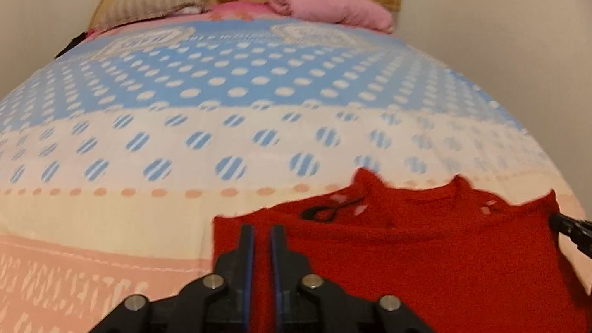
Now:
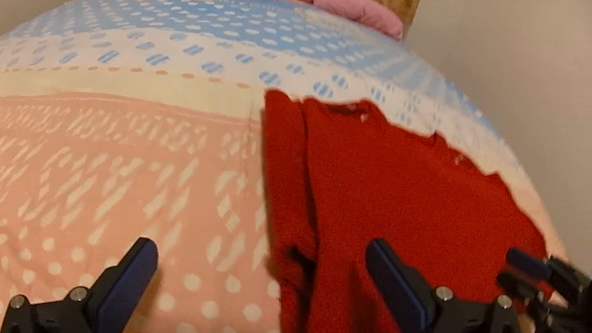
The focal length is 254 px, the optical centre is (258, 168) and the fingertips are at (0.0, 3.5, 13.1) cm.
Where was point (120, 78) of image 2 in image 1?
[60, 208]
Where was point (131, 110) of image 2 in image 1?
[69, 267]
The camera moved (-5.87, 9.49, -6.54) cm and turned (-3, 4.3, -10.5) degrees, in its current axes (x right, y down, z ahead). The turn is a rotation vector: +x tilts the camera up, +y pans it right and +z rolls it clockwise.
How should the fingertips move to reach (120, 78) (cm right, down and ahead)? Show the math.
Match in image 1: (60, 208)
Lens distortion: too large to triangulate
Depth ~ 24.4 cm
Right of the camera ~ -15.6 cm
Down from the camera ~ -10.2 cm
Offset = (right, down, depth) - fingertips = (-15.6, -10.2, 24.4) - (0.0, 3.5, 13.1) = (-15.6, -13.7, 11.3) cm
Would closing now pinch that exact spot? no
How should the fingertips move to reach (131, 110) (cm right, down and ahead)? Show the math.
Match in image 1: (69, 267)
Lens distortion: too large to triangulate
Depth ~ 21.1 cm
Right of the camera ~ -11.9 cm
Down from the camera ~ -5.4 cm
Offset = (right, down, depth) - fingertips = (-11.9, -5.4, 21.1) - (0.0, 3.5, 13.1) = (-11.9, -8.9, 8.0) cm
Would closing now pinch that exact spot? no
